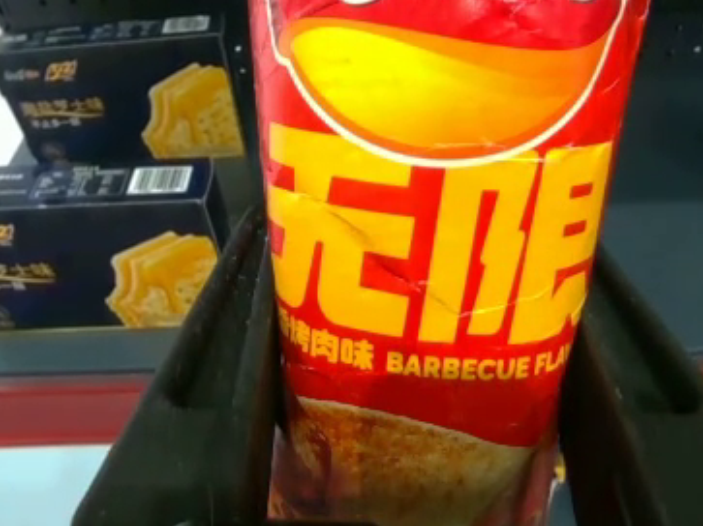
[request] From where the camera stands, is the spot at <101, 312> or the spot at <153, 126> closer?
[reply] the spot at <101, 312>
[request] What distance is the spot at <122, 242> from the camera at (centimetres)?
[reply] about 33.0 centimetres
[request] How far is the spot at <111, 45> from where the picture was taken (centimetres)?
[reply] about 41.3 centimetres
[request] what is distance of the spot at <4, 488> to the camera
[centimetres]
[reply] about 120.8 centimetres
[request] Given 100 centimetres, is the spot at <620, 233> nearer the camera than that? True or false?
[reply] true
[request] What's the camera depth reading for the spot at <121, 35> (centimetres)?
[reply] about 41.7 centimetres
